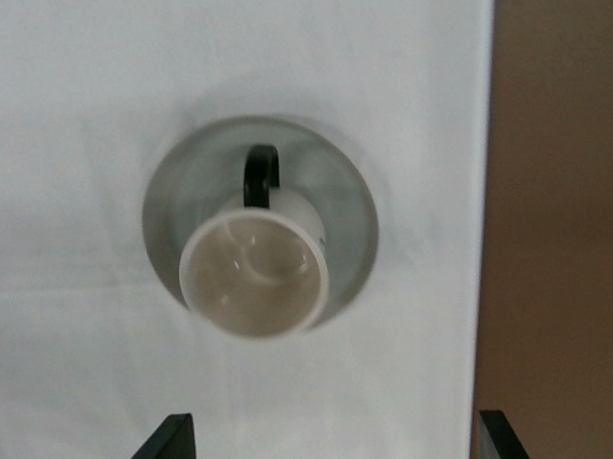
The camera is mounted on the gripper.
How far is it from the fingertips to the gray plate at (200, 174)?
10.3 inches
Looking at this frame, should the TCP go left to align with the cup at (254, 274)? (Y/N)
Y
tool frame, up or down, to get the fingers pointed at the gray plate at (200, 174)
up
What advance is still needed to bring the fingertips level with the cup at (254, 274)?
9.6 inches
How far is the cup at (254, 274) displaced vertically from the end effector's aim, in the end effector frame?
up by 0.3 inches
